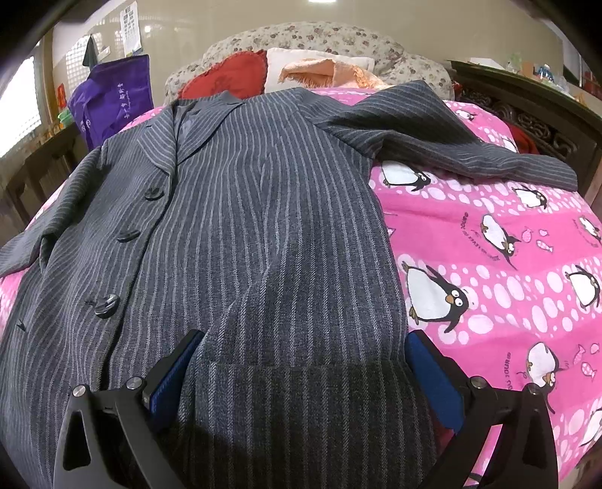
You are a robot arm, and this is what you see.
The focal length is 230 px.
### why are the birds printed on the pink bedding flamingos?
they're not, they're penguins

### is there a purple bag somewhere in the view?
yes, on the left

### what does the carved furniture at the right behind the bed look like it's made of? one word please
wood

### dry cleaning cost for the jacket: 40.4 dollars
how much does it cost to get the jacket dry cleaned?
dry cleaning the jacket costs 40.4 dollars.

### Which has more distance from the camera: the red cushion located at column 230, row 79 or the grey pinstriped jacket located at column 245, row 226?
The red cushion, by depth.

